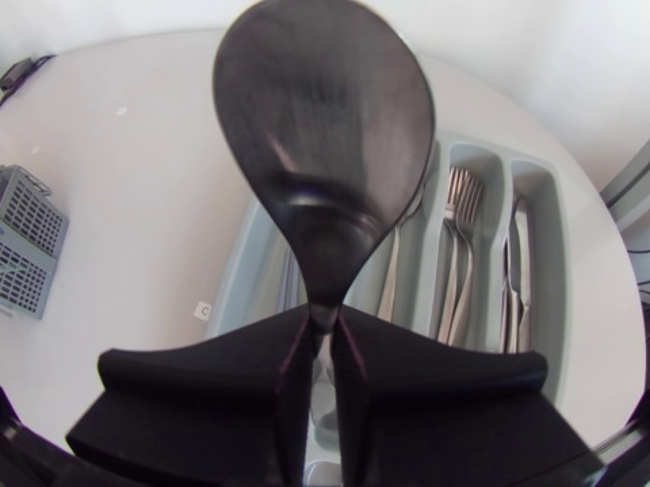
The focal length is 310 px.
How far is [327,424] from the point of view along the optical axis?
186 millimetres

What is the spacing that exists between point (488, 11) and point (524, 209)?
1.089ft

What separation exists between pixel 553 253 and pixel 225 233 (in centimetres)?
31.7

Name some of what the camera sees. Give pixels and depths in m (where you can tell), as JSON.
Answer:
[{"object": "spoon", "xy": [320, 135]}, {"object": "organizer", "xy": [482, 156], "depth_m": 0.262}]

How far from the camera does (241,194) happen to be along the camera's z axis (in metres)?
0.31

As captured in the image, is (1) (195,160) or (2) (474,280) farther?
(1) (195,160)

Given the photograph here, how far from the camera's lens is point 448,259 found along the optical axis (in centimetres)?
27.1

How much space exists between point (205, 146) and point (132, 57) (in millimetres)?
412

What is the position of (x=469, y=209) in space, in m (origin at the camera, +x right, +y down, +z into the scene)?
(0.145, -0.034, 0.285)

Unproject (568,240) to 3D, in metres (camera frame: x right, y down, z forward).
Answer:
(0.224, 0.000, 0.219)

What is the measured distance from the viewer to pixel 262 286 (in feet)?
0.87

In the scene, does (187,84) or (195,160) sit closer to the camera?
(195,160)

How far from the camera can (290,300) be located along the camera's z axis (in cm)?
26.2

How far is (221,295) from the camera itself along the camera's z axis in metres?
0.21

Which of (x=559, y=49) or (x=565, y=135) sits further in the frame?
(x=565, y=135)

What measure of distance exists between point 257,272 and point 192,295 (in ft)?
0.22

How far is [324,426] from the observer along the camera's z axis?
0.18 m

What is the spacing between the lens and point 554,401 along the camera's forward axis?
171mm
